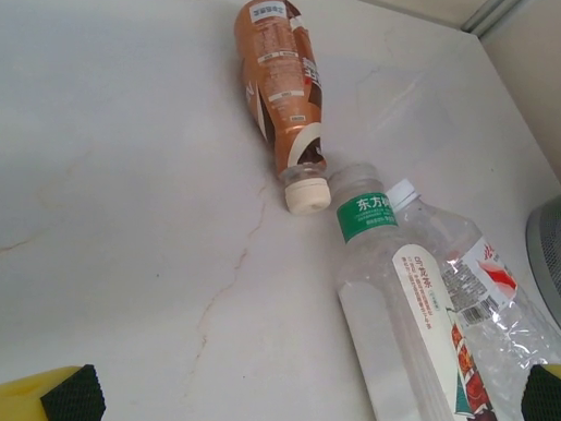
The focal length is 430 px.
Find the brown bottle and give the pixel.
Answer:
[280,75]

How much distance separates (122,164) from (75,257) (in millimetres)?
69

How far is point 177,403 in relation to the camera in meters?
0.224

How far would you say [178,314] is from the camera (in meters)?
0.247

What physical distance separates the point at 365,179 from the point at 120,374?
202 mm

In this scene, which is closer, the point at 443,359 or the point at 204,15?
the point at 443,359

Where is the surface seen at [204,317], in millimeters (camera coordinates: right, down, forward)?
(-45, 63, 253)

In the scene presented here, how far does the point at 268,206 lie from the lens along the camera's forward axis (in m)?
0.315

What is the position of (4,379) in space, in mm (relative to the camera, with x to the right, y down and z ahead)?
(-125, 77, 197)

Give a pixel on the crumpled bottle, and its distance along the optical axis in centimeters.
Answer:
(482, 283), 29.5 centimeters

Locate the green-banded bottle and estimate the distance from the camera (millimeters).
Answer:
(411,348), 242 millimeters

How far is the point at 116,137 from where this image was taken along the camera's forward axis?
11.11 inches

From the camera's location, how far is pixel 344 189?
12.28 inches

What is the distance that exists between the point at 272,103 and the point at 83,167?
5.22 inches

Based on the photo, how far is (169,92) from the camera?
32.0 centimetres

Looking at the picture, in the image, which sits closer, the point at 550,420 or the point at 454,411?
the point at 550,420

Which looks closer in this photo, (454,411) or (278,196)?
(454,411)

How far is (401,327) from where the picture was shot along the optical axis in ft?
0.815

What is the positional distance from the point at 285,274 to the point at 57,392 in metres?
0.217

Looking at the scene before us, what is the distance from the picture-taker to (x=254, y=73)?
320mm
